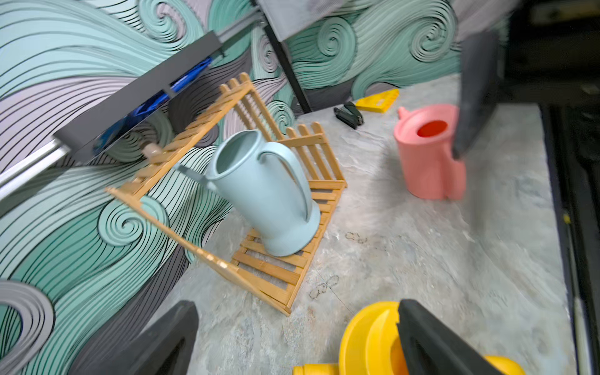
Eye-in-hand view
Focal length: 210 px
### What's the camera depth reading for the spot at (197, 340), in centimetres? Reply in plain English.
The estimated depth of the spot at (197, 340) from the camera is 41.9 centimetres.

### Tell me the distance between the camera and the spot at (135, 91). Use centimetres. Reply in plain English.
The camera is separated from the spot at (135, 91) by 40.9 centimetres.

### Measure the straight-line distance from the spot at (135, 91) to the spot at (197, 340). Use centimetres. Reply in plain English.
As the crow flies, the spot at (135, 91) to the spot at (197, 340) is 47.5 centimetres.

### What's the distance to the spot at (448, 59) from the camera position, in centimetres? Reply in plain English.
The scene depth at the spot at (448, 59) is 61.6 centimetres.

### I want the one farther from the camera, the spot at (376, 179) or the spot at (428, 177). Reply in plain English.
Of the spot at (376, 179) and the spot at (428, 177), the camera is farther from the spot at (376, 179).

